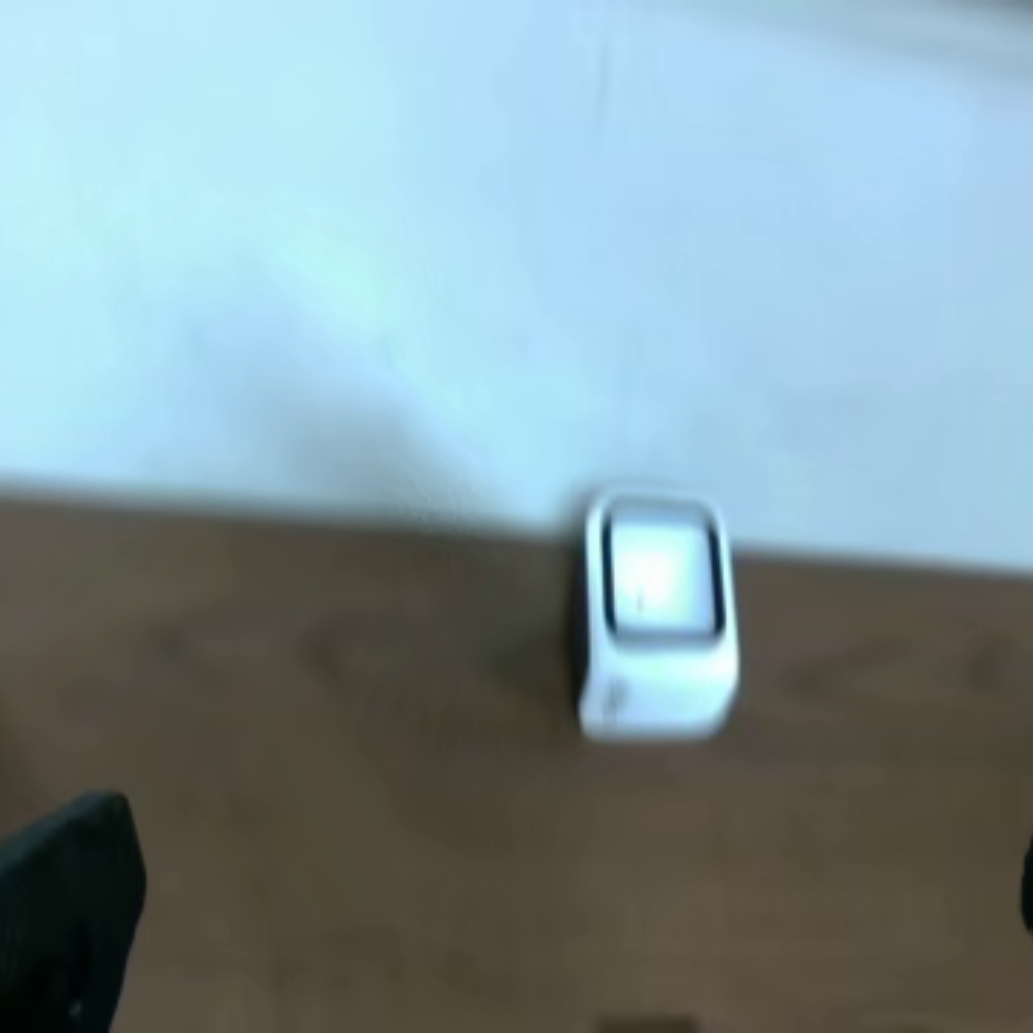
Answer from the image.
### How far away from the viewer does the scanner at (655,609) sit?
approx. 52.5 cm

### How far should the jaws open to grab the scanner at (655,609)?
approx. 8.6 cm

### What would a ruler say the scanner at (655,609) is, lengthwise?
approx. 14.4 cm

